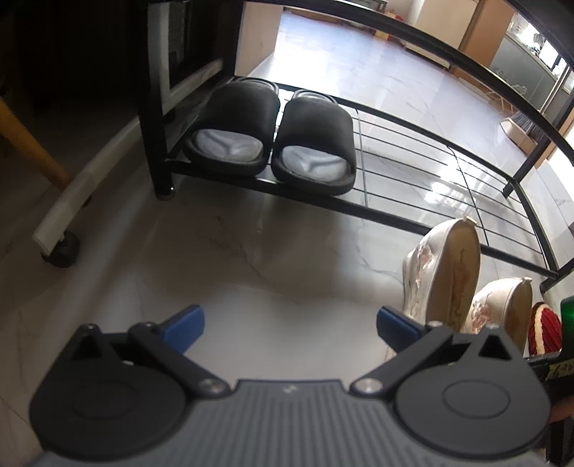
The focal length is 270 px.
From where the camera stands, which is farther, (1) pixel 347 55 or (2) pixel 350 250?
(1) pixel 347 55

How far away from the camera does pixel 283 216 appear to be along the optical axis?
0.341 metres

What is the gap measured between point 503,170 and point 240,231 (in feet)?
2.951

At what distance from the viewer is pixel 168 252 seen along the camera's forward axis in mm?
280

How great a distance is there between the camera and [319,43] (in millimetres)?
1013

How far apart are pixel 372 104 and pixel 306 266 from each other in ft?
1.857

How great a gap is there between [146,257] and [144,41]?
0.738 ft

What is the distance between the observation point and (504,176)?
50.6cm

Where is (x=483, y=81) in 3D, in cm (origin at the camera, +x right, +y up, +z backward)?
(16.4, 13.7, -14.6)

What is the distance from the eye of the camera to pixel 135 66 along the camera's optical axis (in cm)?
16.9

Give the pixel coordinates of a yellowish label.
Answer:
(559,370)

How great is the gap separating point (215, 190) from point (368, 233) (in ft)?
0.710

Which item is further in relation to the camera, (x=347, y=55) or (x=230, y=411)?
(x=347, y=55)

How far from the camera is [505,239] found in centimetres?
43.5

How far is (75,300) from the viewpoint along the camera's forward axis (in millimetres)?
220

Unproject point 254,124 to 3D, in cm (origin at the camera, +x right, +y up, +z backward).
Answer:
(-4.0, 14.4, -29.5)

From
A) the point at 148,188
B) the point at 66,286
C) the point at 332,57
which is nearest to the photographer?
the point at 66,286

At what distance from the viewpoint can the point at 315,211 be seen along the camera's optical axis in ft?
1.171
